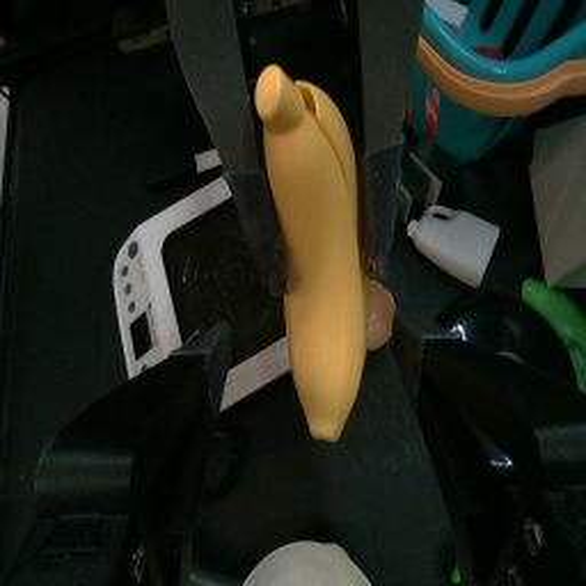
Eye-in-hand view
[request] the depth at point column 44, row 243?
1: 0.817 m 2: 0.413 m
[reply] 2
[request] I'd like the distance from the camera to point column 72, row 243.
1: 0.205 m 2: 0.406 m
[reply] 2
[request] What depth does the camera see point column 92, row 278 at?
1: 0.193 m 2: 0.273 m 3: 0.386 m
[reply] 3
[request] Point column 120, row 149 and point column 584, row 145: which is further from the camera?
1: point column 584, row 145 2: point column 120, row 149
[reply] 2
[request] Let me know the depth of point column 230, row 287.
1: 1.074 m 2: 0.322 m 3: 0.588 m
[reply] 2
